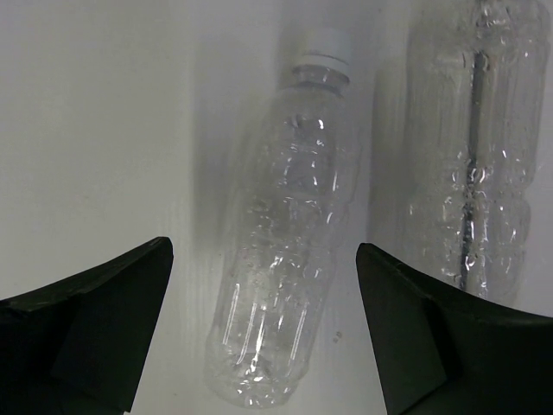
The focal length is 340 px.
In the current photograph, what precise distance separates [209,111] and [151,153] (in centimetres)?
4.8

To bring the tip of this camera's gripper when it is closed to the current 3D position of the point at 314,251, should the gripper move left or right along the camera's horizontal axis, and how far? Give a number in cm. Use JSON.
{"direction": "right", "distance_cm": 3.2}

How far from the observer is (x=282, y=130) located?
224mm

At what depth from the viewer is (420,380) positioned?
0.277ft

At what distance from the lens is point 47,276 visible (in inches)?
9.46

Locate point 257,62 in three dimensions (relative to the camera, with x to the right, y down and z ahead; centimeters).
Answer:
(-1.2, -9.6, 22.0)

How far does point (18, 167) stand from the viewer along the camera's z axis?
23.2cm

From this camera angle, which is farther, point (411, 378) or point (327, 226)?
point (327, 226)

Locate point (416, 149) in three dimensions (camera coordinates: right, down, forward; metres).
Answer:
(0.091, -0.040, 0.221)

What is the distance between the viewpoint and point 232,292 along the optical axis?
23.7 cm

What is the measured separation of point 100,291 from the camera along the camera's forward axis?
0.09 meters

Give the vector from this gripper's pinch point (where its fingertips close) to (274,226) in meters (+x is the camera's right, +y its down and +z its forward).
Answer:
(0.005, -0.006, 0.082)

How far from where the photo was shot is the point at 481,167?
0.721 ft

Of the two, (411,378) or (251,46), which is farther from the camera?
(251,46)

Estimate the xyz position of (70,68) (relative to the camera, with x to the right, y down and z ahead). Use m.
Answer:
(-0.137, -0.095, 0.224)

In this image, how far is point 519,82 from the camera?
0.21 m

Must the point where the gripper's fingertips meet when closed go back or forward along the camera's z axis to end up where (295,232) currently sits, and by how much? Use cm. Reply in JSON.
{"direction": "forward", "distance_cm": 8.1}

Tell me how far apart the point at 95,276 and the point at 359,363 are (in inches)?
7.93

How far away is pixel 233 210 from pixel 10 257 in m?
0.16

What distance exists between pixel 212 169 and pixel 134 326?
0.435 feet

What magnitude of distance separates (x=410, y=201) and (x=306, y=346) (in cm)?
12.3

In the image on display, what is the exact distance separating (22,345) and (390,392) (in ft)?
0.33

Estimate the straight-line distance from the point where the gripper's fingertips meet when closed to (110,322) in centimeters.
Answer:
6.9

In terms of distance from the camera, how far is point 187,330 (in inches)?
9.50
